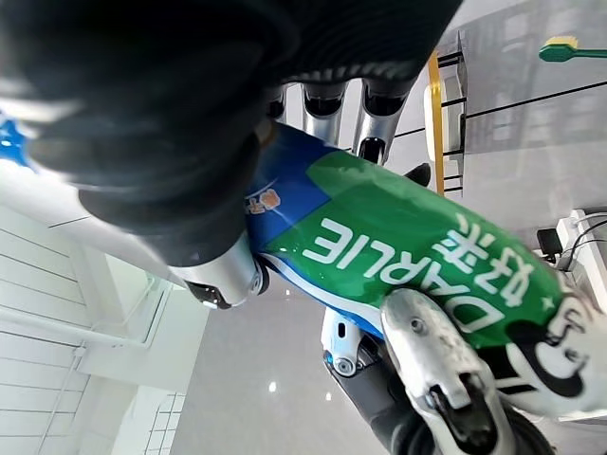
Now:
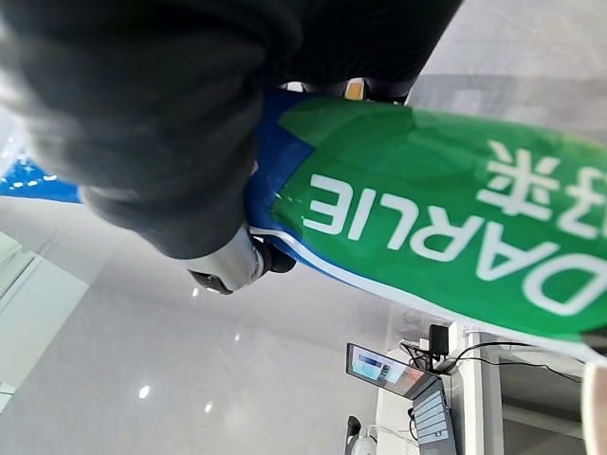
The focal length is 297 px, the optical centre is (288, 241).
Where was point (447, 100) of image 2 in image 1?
[502, 28]
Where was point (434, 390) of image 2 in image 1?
hidden
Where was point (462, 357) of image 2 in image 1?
[579, 245]
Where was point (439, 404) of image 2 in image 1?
hidden
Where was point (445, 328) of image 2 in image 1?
[553, 228]
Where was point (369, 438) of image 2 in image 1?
hidden
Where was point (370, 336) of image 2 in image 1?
hidden
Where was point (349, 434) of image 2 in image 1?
hidden
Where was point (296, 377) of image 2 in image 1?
hidden
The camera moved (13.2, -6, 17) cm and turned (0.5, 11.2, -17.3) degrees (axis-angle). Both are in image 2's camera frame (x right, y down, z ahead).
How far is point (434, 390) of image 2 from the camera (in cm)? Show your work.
In image 1: hidden, so can't triangulate
Depth by eye ≈ 72.8 cm
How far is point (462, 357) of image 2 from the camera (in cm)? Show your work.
In image 1: (579, 245)
Lens distortion: small
Without the rotation = (579, 245) rotated by (-0.5, -11.2, 17.3) degrees = (471, 313)
Parallax in y = 313 − 357 = -44 px
Pixels from centre = 313 − 241 = 72 px
Depth = (focal length × move down − pixels from centre × move ahead) ÷ parallax = (297 × (-6) − 72 × 17) ÷ (-44) = (-1782 − 1224) ÷ (-44) = -3006 ÷ (-44) = 68.3 cm
